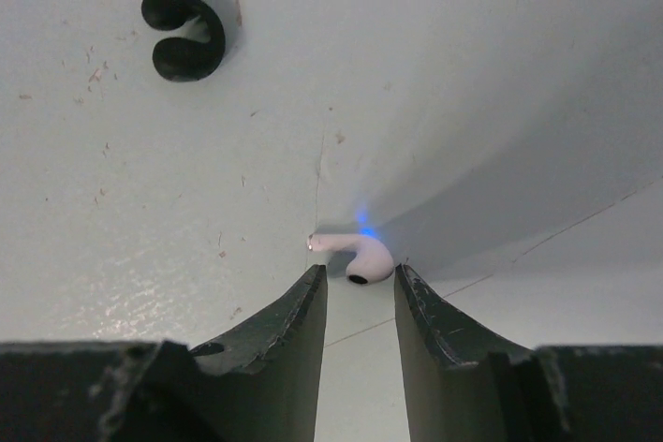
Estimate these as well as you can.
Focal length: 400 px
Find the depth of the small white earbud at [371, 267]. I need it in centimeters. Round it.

~15 cm

